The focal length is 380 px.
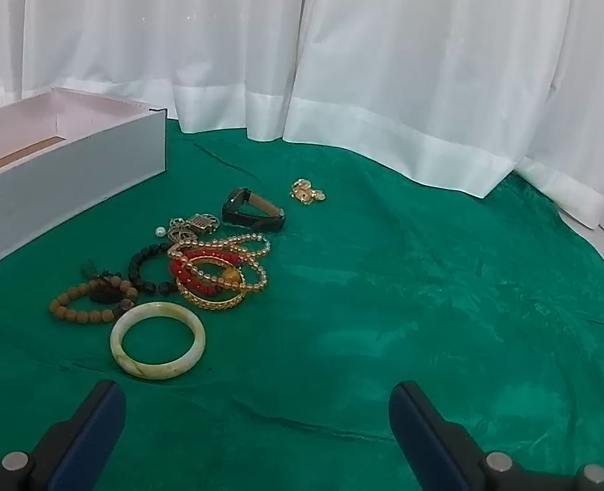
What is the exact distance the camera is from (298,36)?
631mm

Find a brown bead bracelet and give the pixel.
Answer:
(87,302)

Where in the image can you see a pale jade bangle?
(158, 341)

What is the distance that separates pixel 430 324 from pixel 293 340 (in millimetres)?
153

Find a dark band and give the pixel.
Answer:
(252, 208)

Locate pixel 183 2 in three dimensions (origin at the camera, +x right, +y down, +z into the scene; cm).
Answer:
(-21.0, -47.8, 59.5)

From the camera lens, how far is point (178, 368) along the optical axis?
0.27m

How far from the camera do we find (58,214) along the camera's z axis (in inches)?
15.59

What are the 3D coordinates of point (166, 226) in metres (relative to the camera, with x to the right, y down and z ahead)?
(-0.163, -0.025, 0.436)

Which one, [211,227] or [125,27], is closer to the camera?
[211,227]

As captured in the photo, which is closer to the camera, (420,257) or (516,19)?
(420,257)

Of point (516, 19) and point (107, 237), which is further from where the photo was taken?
point (516, 19)

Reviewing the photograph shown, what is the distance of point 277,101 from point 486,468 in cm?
70.5

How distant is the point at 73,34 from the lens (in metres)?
0.64

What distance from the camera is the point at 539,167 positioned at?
2.471ft

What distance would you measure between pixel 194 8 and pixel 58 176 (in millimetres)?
441

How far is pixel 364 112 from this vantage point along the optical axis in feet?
2.30

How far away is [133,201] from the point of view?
0.47 metres

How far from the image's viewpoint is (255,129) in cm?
71.0

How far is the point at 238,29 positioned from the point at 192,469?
0.72 m

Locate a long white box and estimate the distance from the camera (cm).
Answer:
(5, 222), 32.2 cm
